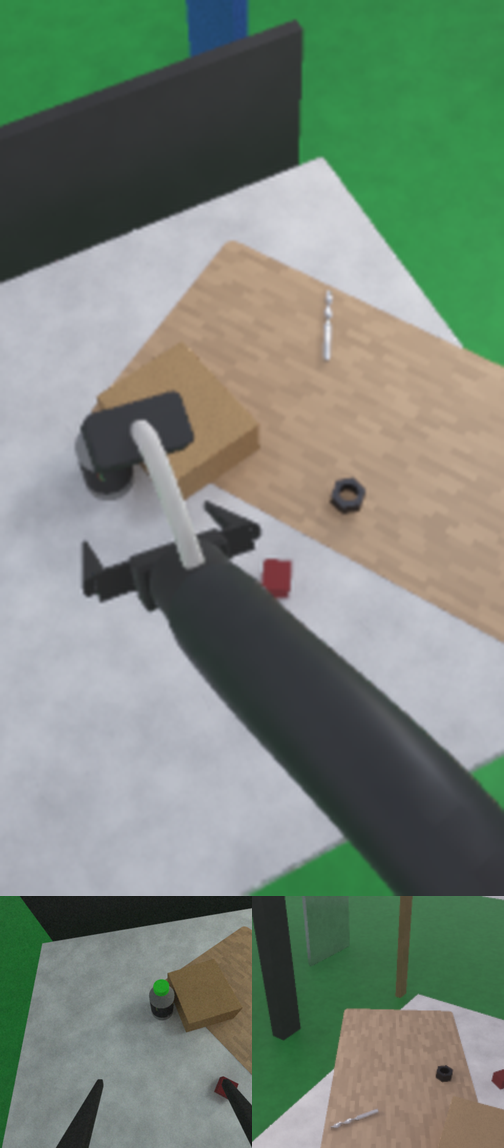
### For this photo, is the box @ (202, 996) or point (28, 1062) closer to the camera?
box @ (202, 996)

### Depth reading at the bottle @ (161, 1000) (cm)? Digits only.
34.4

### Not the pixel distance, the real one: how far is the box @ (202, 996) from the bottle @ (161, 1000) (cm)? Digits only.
9.3

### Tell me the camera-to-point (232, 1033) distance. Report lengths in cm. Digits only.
37.2

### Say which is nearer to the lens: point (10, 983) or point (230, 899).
point (230, 899)

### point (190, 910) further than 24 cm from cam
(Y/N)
Y

